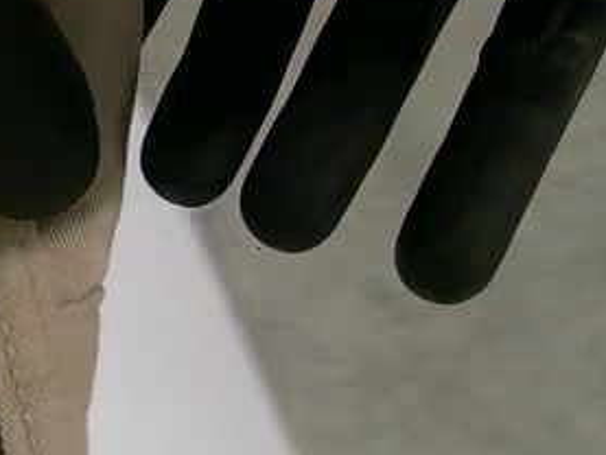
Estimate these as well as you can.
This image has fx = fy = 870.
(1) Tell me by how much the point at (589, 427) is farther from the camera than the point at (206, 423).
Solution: 11.6 cm.
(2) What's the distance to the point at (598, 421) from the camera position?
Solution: 60.2 cm.
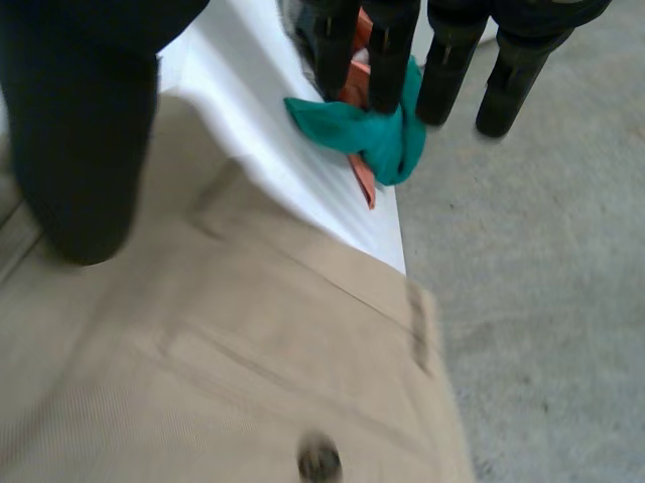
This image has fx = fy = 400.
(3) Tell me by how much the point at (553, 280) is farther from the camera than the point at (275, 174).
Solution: 27.0 cm.
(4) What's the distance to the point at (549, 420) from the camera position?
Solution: 53.1 cm.
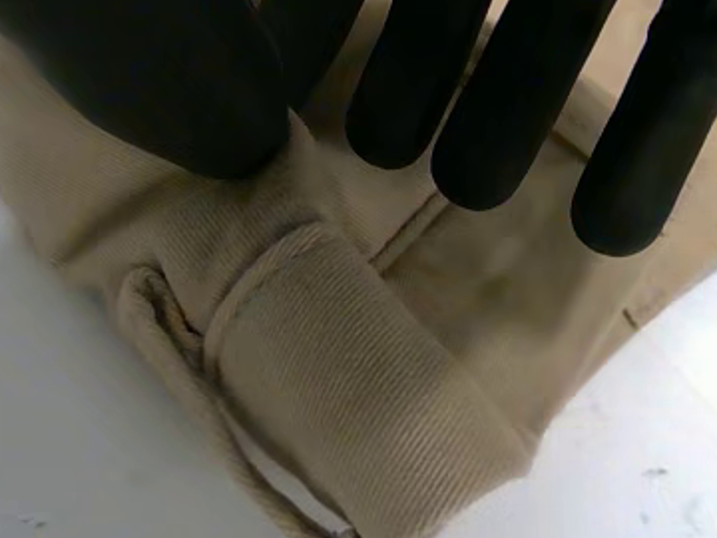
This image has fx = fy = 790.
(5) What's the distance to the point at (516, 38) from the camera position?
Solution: 12.4 cm.
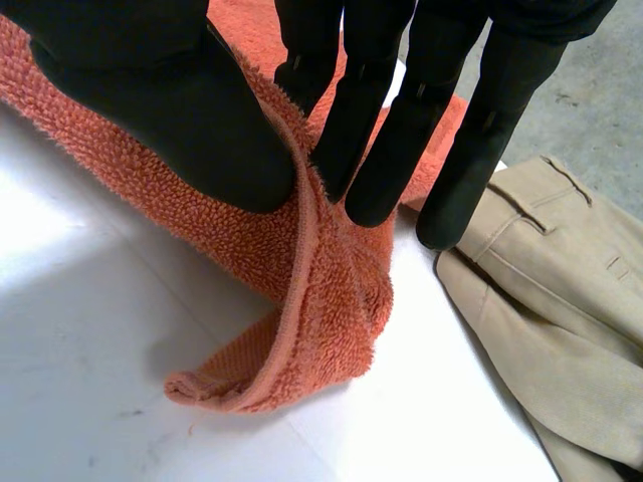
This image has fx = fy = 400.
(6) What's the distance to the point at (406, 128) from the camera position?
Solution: 12.5 cm.
